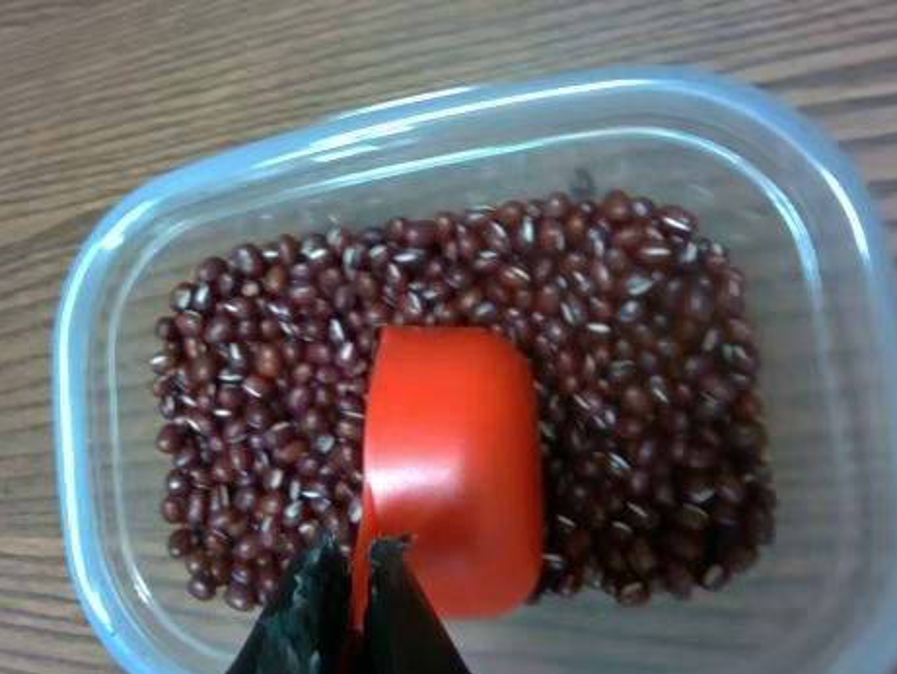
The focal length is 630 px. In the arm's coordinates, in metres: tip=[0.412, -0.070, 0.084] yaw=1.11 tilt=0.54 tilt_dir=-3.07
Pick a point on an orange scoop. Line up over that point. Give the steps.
Orange scoop: pixel (452, 439)
Spot straight below the gripper: (396, 546)
Gap right in the image ≈ 0.009 m
Gap up in the image ≈ 0.018 m
Image right, in the arm's axes = (cos(yaw), sin(yaw)) = (cos(1.11), sin(1.11)) = (0.445, 0.896)
Image up, in the arm's axes = (-sin(yaw), cos(yaw)) = (-0.896, 0.445)
Move = gap right * image right + gap up * image up = 0.009 * (0.445, 0.896) + 0.018 * (-0.896, 0.445) = (-0.012, 0.016) m
New position = tip + move = (0.412, -0.070) + (-0.012, 0.016) = (0.400, -0.054) m
Distance to move = sqrt((-0.012)^2 + 0.016^2) = 0.02000 m
Lined up before moving (within 0.02 m)? 0.02000 >= 0.02, so no
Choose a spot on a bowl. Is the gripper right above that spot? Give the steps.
Bowl: pixel (810, 624)
Spot straight below the gripper: (396, 546)
Gap right in the image ≈ 0.088 m
Gap up in the image ≈ -0.031 m
Image right, in the arm's axes = (cos(yaw), sin(yaw)) = (cos(1.11), sin(1.11)) = (0.445, 0.896)
Image up, in the arm's axes = (-sin(yaw), cos(yaw)) = (-0.896, 0.445)
Move = gap right * image right + gap up * image up = 0.088 * (0.445, 0.896) + (-0.031) * (-0.896, 0.445) = (0.067, 0.065) m
New position = tip + move = (0.412, -0.070) + (0.067, 0.065) = (0.479, -0.005) m
Distance to move = sqrt(0.067^2 + 0.065^2) = 0.093 m
Lined up (within 0.02 m)? 0.093 >= 0.02, so no
